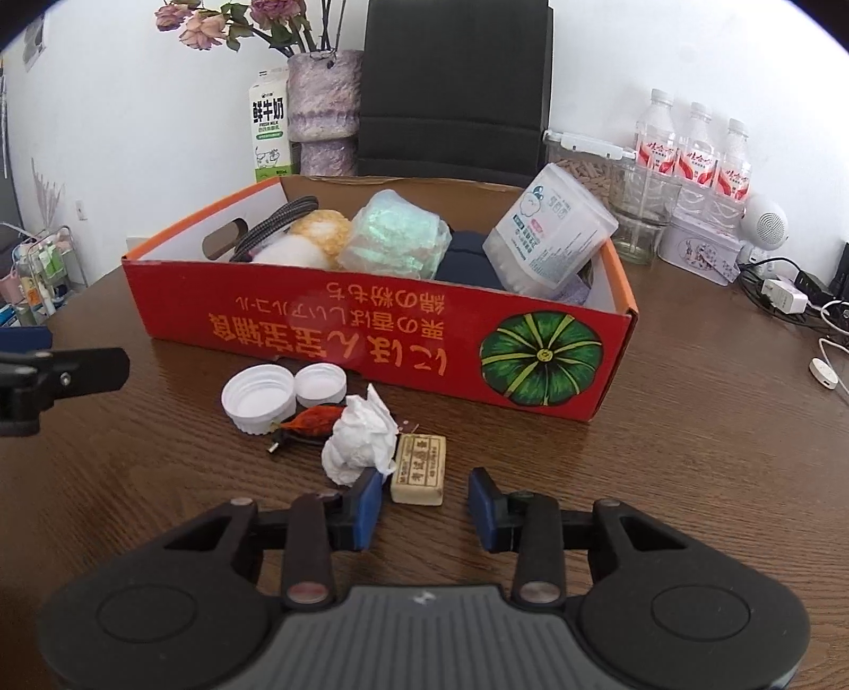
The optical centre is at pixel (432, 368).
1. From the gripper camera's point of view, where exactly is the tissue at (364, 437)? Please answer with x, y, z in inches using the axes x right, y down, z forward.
(-0.9, 0.8, 5.9)
